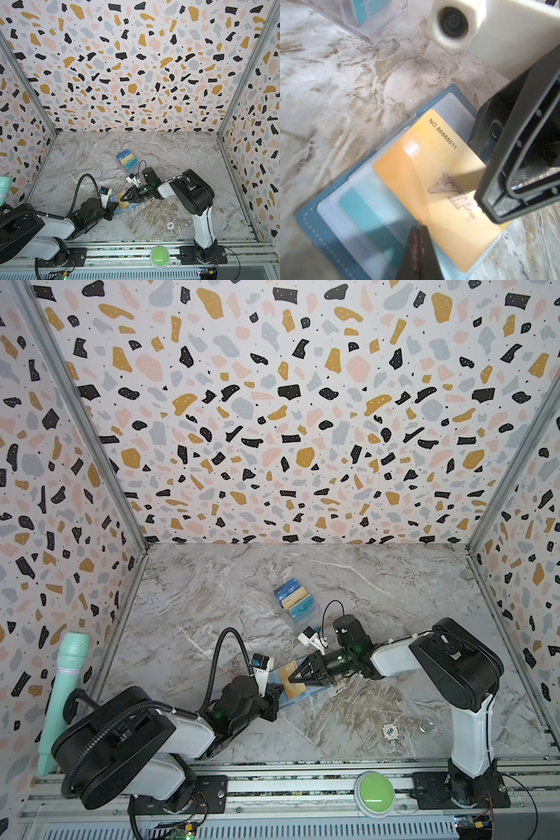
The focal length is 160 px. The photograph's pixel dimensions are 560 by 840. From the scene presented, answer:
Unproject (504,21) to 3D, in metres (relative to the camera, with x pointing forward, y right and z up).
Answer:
(0.098, 0.051, 0.066)

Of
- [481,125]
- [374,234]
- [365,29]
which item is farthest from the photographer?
[365,29]

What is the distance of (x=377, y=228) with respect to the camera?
0.091 m

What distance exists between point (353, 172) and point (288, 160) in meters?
0.040

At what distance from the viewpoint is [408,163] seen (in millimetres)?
102

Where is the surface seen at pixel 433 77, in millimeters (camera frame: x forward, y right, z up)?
(189, 16, 68)

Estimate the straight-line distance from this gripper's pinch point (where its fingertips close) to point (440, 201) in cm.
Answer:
2.4

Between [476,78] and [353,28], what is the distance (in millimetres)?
161

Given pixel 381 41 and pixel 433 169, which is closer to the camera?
pixel 433 169

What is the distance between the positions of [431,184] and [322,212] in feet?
0.212

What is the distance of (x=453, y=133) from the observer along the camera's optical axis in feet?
0.352

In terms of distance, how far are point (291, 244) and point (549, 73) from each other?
15.1 cm

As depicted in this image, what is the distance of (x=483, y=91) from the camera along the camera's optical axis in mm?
219

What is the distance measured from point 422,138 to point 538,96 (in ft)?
0.208

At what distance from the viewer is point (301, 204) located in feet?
0.293

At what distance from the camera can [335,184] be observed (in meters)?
0.096

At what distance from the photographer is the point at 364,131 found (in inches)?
4.90

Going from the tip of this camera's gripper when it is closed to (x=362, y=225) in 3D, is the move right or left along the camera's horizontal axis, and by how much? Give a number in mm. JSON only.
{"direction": "left", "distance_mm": 32}

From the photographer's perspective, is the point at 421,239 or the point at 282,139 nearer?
the point at 421,239

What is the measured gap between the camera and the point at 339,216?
0.290ft

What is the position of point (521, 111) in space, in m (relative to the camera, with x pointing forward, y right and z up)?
(0.077, 0.049, 0.013)

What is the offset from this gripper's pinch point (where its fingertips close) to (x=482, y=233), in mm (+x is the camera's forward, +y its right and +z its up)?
(3, 40, 2)

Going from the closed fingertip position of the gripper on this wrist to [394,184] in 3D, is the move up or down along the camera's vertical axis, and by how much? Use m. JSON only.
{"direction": "up", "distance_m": 0.029}

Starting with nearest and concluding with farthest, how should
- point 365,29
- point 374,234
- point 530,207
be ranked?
1. point 530,207
2. point 374,234
3. point 365,29

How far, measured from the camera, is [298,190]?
92 millimetres

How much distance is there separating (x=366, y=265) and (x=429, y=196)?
4.9 centimetres

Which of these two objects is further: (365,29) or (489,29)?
(365,29)
